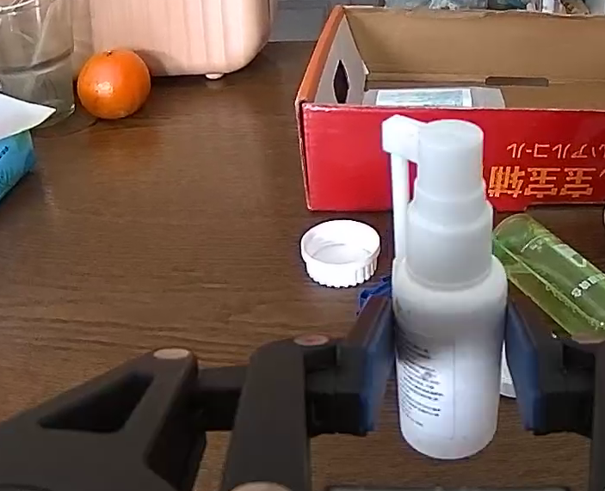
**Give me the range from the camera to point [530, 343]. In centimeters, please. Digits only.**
10.6

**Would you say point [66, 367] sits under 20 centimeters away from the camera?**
No

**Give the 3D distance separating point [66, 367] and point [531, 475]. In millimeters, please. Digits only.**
212

